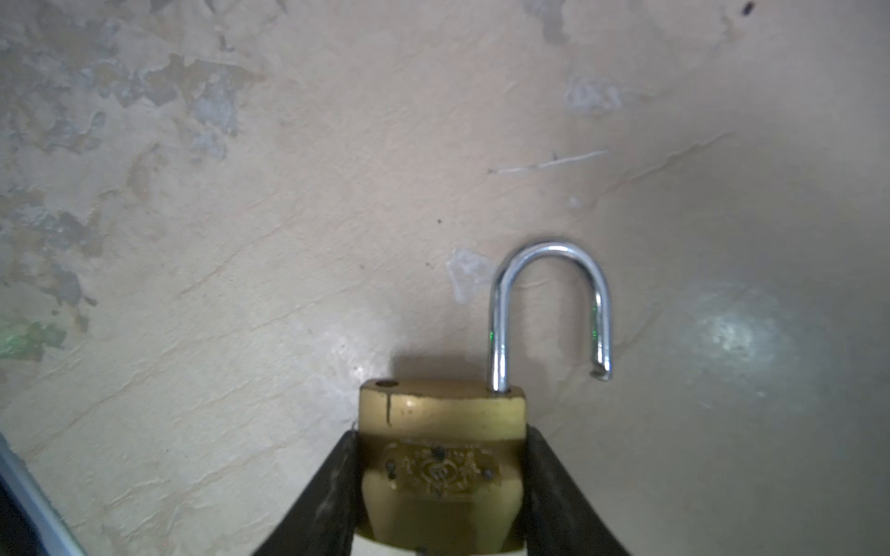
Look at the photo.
the shackle at (539,249) position wrt fingertips (metres; use signs: + is right and up and forward)	[0.03, 0.05, 0.04]
the brass lock at (440,431) depth (metres)	0.08
Hand cam up/down from the tool axis for the brass lock at (440,431)	up
